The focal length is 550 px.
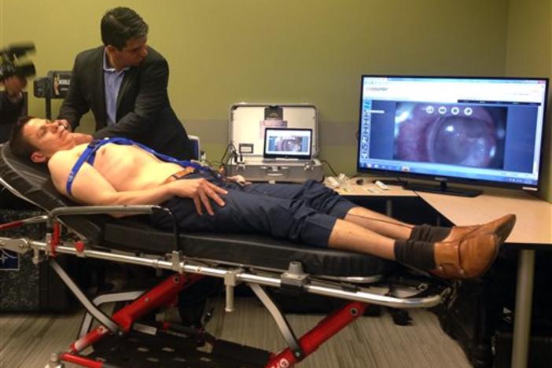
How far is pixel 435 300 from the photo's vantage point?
62.4 inches

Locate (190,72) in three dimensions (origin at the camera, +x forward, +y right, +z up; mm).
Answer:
(3375, -519, 677)

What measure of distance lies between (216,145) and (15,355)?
1.61 meters

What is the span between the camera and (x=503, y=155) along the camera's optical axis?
9.00 ft

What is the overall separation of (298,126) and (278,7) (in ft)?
2.34

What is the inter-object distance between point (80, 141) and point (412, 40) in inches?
79.3

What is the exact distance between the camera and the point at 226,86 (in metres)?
3.39

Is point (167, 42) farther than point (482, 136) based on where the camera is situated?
Yes

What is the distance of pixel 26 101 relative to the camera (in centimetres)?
328

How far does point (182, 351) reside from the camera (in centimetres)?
204

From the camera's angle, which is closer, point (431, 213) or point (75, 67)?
point (75, 67)

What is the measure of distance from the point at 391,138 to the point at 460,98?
421 millimetres

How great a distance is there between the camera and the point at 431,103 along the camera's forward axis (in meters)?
2.93

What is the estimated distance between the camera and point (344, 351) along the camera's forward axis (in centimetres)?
255

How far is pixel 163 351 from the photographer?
2.04m

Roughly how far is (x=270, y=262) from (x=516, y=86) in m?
1.68

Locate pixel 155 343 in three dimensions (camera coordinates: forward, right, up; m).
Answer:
(2.09, -0.45, -0.60)

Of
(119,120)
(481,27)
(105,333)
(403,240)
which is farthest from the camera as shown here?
(481,27)

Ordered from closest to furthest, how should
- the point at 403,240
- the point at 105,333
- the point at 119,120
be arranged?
the point at 403,240, the point at 105,333, the point at 119,120

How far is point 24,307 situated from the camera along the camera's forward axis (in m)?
2.87

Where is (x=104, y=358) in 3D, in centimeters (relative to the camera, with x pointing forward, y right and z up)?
(201, -62, -63)

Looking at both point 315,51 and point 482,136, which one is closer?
point 482,136

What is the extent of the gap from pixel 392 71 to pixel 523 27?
74 cm
